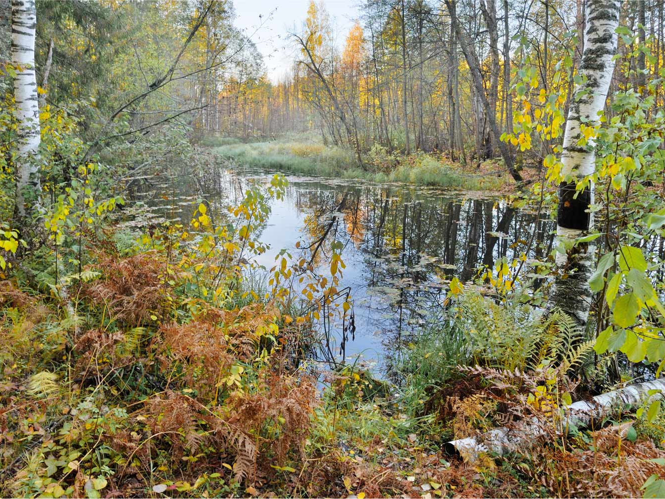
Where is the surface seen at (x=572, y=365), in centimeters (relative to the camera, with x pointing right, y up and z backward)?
(199, -96, -340)

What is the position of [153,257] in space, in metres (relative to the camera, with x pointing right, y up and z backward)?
(-1.69, -0.07, -3.77)

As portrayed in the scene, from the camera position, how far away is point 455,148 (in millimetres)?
21830

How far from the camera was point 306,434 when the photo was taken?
230 cm

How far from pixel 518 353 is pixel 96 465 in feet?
9.74

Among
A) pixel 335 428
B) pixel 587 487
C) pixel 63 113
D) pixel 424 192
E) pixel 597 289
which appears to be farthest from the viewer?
pixel 424 192

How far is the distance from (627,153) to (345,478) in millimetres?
3036

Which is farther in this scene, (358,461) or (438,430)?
(438,430)

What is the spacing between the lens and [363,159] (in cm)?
1994

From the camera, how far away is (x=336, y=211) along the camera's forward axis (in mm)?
11161

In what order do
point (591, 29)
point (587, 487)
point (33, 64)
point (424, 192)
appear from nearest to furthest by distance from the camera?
point (587, 487) < point (591, 29) < point (33, 64) < point (424, 192)

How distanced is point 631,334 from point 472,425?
6.16 feet

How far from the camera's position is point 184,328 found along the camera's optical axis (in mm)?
2621

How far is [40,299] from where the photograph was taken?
12.2 ft

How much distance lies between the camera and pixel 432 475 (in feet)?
7.43

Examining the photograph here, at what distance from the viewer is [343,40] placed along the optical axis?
2452 cm

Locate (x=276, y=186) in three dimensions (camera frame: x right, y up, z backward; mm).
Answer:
(-544, 606, -3874)

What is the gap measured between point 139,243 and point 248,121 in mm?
47833

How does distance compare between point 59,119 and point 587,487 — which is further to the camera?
point 59,119

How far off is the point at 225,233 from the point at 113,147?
10.9 ft

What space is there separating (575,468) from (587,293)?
1941 millimetres

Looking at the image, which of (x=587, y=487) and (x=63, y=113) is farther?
(x=63, y=113)

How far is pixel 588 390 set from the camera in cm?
327
